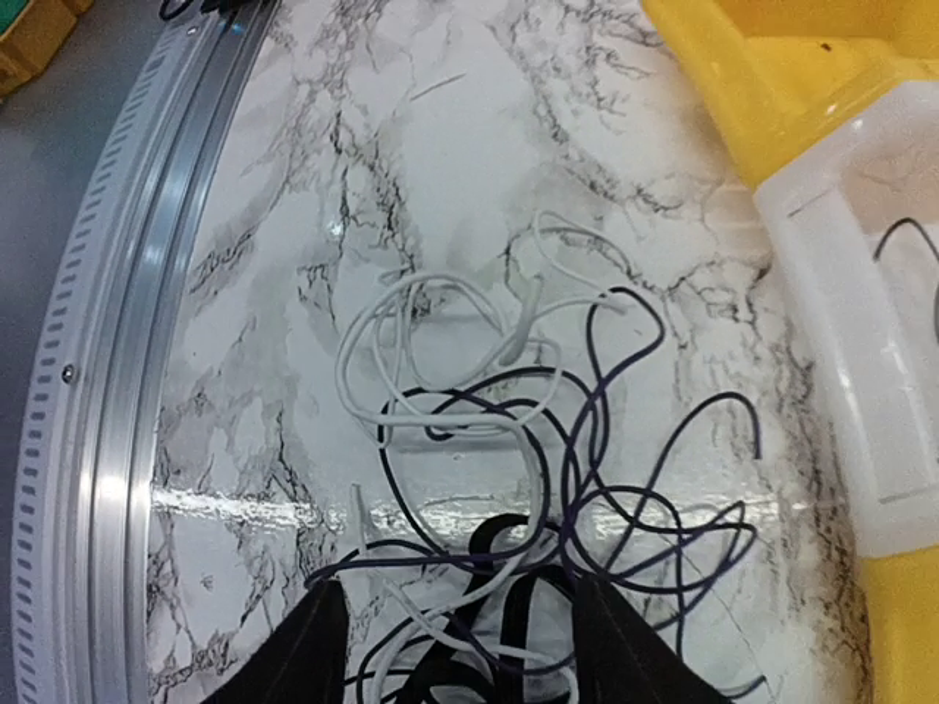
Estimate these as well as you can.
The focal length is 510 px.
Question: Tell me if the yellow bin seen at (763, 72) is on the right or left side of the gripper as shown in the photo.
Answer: Right

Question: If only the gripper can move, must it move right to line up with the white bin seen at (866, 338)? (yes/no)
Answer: Yes

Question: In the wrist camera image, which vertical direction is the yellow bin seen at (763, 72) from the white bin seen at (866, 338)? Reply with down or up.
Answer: Up

